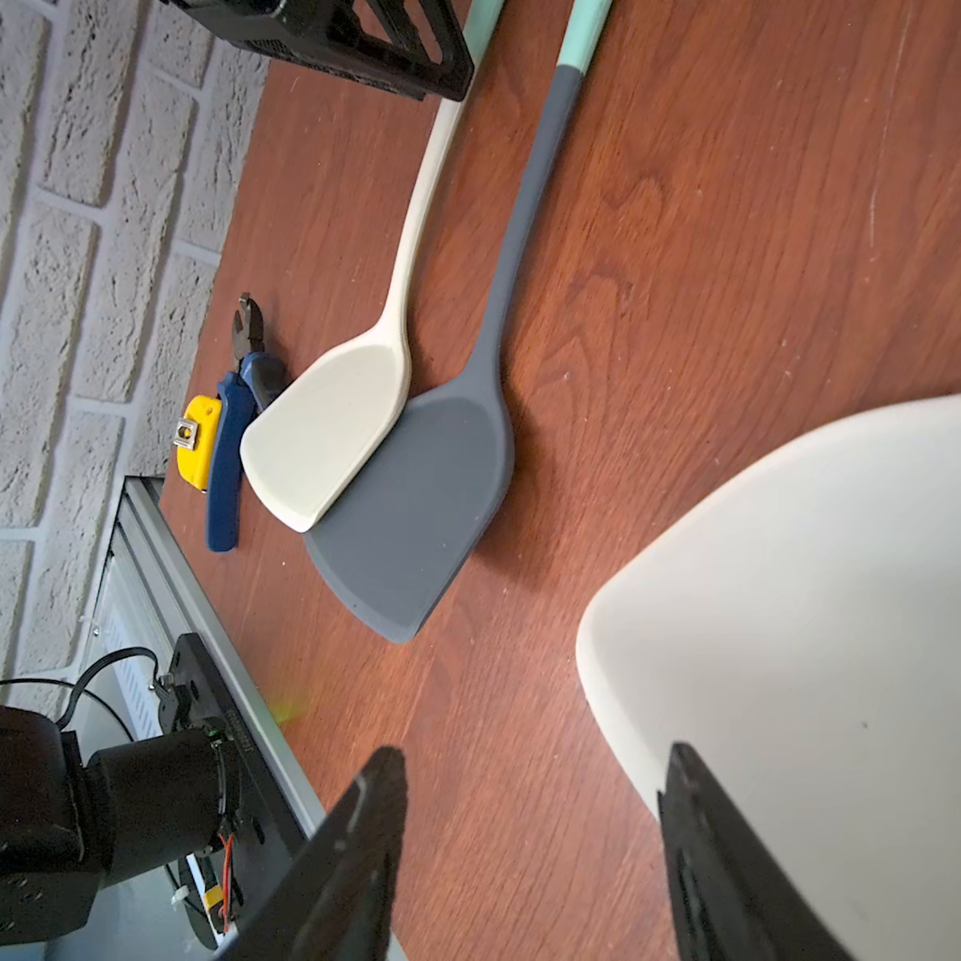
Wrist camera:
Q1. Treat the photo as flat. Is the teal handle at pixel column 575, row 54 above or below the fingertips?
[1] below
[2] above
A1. [2]

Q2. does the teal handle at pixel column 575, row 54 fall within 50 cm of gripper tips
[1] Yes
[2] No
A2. [1]

